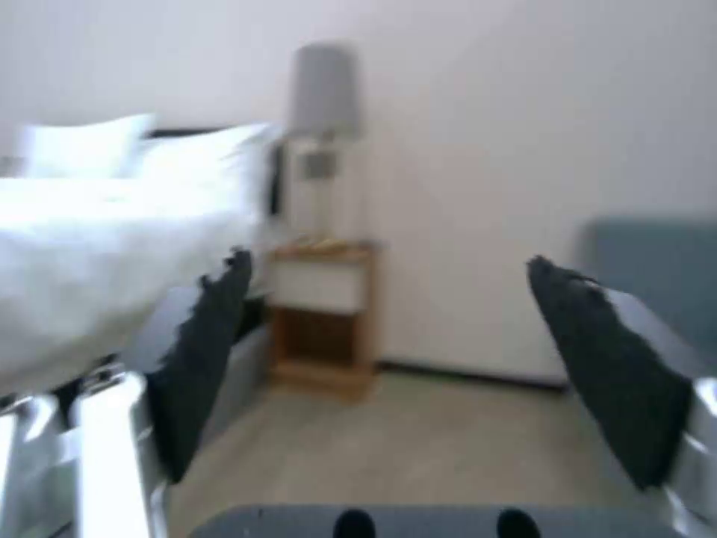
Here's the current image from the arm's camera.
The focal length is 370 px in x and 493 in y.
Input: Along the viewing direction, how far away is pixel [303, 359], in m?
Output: About 1.584 m.
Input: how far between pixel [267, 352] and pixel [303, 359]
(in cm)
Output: Close to 16.8 cm.
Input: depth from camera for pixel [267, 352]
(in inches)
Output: 58.7 in from the camera.
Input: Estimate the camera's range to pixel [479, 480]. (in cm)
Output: I'd estimate 103.5 cm.
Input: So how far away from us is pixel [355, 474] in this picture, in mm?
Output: It's 1039 mm away.
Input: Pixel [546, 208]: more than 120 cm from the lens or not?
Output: Yep
